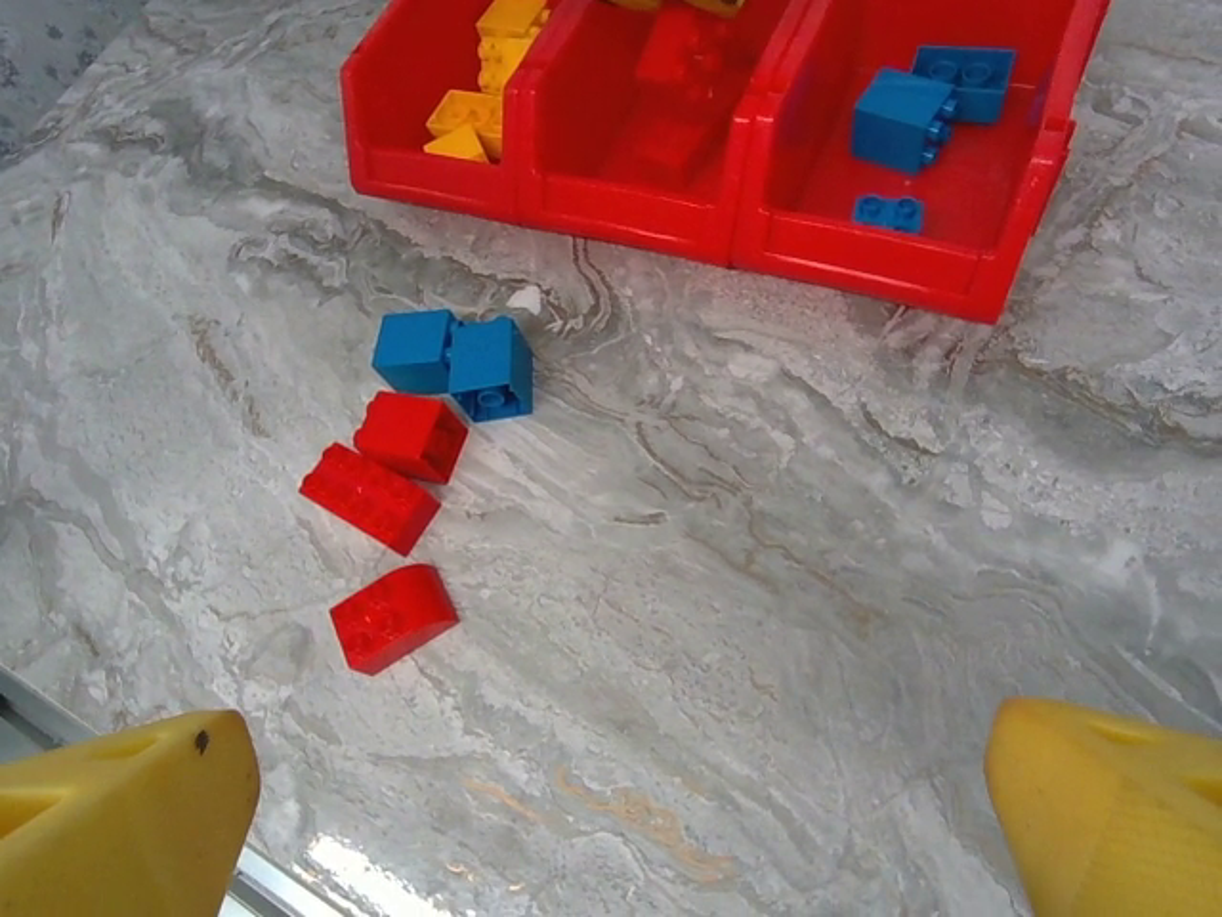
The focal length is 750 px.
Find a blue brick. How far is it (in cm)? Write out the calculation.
Position in the image: (489, 354)
Edges: (490, 321), (490, 419)
Apparent span = 419 − 321 = 98 px
True span ≈ 4.9 cm
Distance = focal length × true span / apparent span = 750 × 4.9 / 98 = 37.5 cm
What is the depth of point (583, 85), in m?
0.398
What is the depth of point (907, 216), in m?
0.348
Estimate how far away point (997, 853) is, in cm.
25.5
